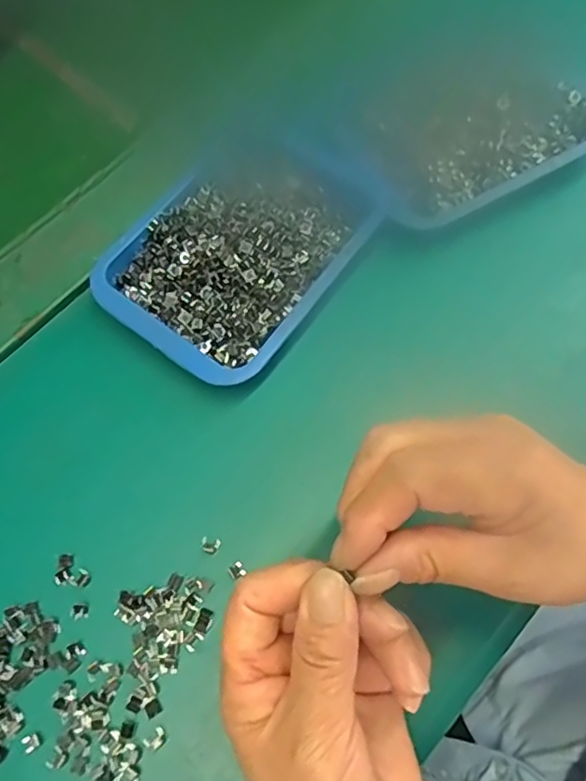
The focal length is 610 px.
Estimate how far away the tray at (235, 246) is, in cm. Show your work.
Edge pixels: (331, 161), (171, 360)
Physical size: about 15.0 cm
Size in pixels = sqrt((331 - 171)^2 + (360 - 161)^2) = 255 px
Distance from the camera = focal length * physical size / size in pixels = 610 * 15.0 / 255 = 35.9 cm
